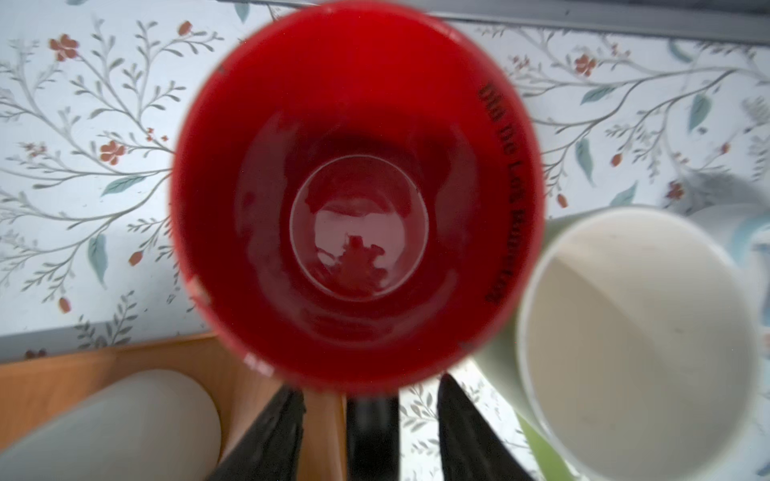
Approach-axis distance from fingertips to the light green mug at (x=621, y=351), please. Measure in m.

0.020

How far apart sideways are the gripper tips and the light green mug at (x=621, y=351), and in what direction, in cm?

11.0 right

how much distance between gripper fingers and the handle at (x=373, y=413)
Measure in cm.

1.4

